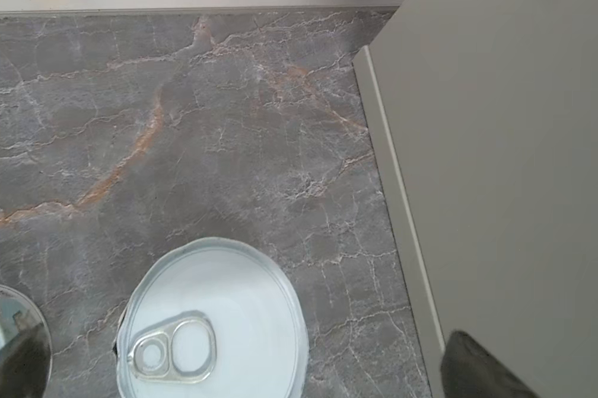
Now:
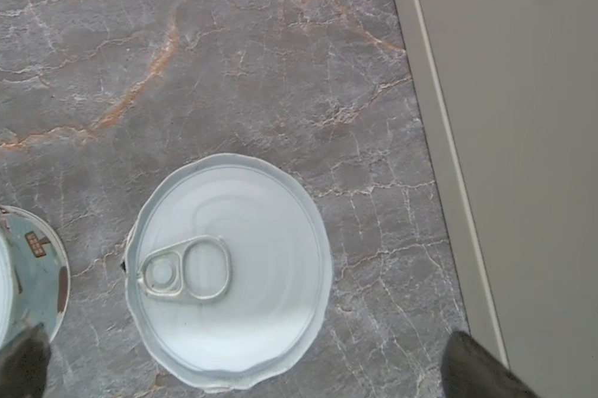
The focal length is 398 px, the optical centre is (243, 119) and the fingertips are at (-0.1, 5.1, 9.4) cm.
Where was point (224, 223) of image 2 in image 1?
[209, 304]
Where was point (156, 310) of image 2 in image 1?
[145, 392]
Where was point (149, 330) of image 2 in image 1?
out of view
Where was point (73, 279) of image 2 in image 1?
[55, 357]
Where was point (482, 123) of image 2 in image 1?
[435, 201]
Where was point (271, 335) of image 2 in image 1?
out of view
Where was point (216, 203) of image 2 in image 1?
[202, 284]
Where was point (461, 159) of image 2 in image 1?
[418, 230]
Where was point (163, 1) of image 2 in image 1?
[149, 81]
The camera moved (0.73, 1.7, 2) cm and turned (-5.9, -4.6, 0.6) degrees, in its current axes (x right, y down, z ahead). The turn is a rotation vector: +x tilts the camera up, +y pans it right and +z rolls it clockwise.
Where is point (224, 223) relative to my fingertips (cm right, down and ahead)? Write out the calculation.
Same point in image 1: (209, 304)
Lens distortion: small, but non-square pixels can throw off triangulation
Depth by eye ≈ 14.7 cm
Right of the camera ≈ -0.7 cm
Down from the camera ≈ 3.6 cm
Offset = (right, down, depth) - fingertips = (-0.7, 3.6, 14.7) - (-0.1, 5.1, 9.4) = (-0.6, -1.5, 5.3) cm
If I closed now, would that point be between the fingertips? no
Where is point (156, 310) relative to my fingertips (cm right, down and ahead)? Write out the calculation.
Same point in image 1: (145, 392)
Lens distortion: small
Without the rotation = (145, 392) rotated by (5.9, 4.6, -0.6) degrees = (186, 333)
Shift in x = 186 - 156 = 30 px
Pixels from centre = 186 - 243 = -57 px
Depth = (focal length · move right - pixels from centre · move ahead) / shift = (398 · 0.73 - (-57) · 2) / 30 = (290.54 - (-114)) / 30 = 404.54 / 30 = 13.5 cm
Right of the camera ≈ -3.0 cm
Down from the camera ≈ 6.1 cm
Offset = (right, down, depth) - fingertips = (-3.0, 6.1, 13.5) - (-0.1, 5.1, 9.4) = (-2.9, 1.0, 4.1) cm
If I closed now, would that point be between the fingertips? no
